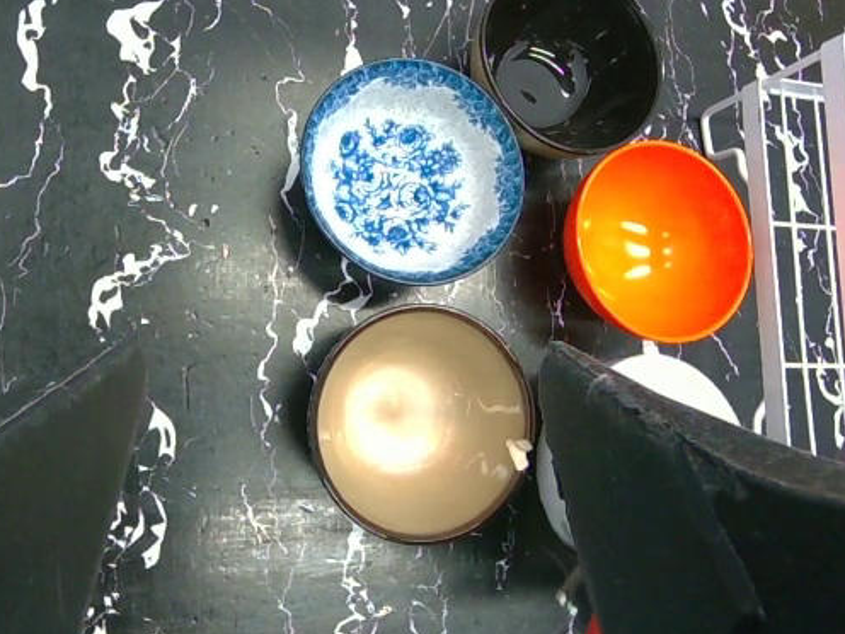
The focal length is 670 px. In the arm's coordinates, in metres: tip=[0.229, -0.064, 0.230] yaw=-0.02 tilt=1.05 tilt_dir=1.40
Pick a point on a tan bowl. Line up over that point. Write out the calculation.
Tan bowl: pixel (421, 403)
Where the gripper would land: (244, 361)
Gap right in the picture ≈ 0.095 m
Gap up in the picture ≈ -0.022 m
Picture right, in the arm's axes = (cos(yaw), sin(yaw)) = (cos(-0.02), sin(-0.02)) = (1.000, -0.020)
Picture up, in the arm's axes = (-sin(yaw), cos(yaw)) = (0.020, 1.000)
Move = gap right · picture right + gap up · picture up = 0.095 · (1.000, -0.020) + (-0.022) · (0.020, 1.000) = (0.095, -0.024) m
New position = tip + move = (0.229, -0.064) + (0.095, -0.024) = (0.324, -0.088) m
Length of the move = √(0.095² + (-0.024)²) = 0.098 m
Lined up to begin with (within 0.02 m)? 0.098 ≥ 0.02, so no
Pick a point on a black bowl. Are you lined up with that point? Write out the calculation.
Black bowl: pixel (566, 50)
Where the gripper would land: (244, 361)
Gap right in the picture ≈ 0.184 m
Gap up in the picture ≈ 0.186 m
Picture right, in the arm's axes = (cos(yaw), sin(yaw)) = (cos(-0.02), sin(-0.02)) = (1.000, -0.020)
Picture up, in the arm's axes = (-sin(yaw), cos(yaw)) = (0.020, 1.000)
Move = gap right · picture right + gap up · picture up = 0.184 · (1.000, -0.020) + 0.186 · (0.020, 1.000) = (0.188, 0.182) m
New position = tip + move = (0.229, -0.064) + (0.188, 0.182) = (0.417, 0.118) m
Length of the move = √(0.188² + 0.182²) = 0.262 m
Lined up (within 0.02 m)? 0.262 ≥ 0.02, so no
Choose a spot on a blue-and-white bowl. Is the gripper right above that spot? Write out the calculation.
Blue-and-white bowl: pixel (411, 152)
Where the gripper would land: (244, 361)
Gap right in the picture ≈ 0.091 m
Gap up in the picture ≈ 0.119 m
Picture right, in the arm's axes = (cos(yaw), sin(yaw)) = (cos(-0.02), sin(-0.02)) = (1.000, -0.020)
Picture up, in the arm's axes = (-sin(yaw), cos(yaw)) = (0.020, 1.000)
Move = gap right · picture right + gap up · picture up = 0.091 · (1.000, -0.020) + 0.119 · (0.020, 1.000) = (0.093, 0.117) m
New position = tip + move = (0.229, -0.064) + (0.093, 0.117) = (0.322, 0.053) m
Length of the move = √(0.093² + 0.117²) = 0.149 m
Lined up (within 0.02 m)? 0.149 ≥ 0.02, so no
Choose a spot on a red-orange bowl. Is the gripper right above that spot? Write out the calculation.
Red-orange bowl: pixel (656, 229)
Where the gripper would land: (244, 361)
Gap right in the picture ≈ 0.240 m
Gap up in the picture ≈ 0.080 m
Picture right, in the arm's axes = (cos(yaw), sin(yaw)) = (cos(-0.02), sin(-0.02)) = (1.000, -0.020)
Picture up, in the arm's axes = (-sin(yaw), cos(yaw)) = (0.020, 1.000)
Move = gap right · picture right + gap up · picture up = 0.240 · (1.000, -0.020) + 0.080 · (0.020, 1.000) = (0.242, 0.075) m
New position = tip + move = (0.229, -0.064) + (0.242, 0.075) = (0.471, 0.011) m
Length of the move = √(0.242² + 0.075²) = 0.253 m
Lined up (within 0.02 m)? 0.253 ≥ 0.02, so no
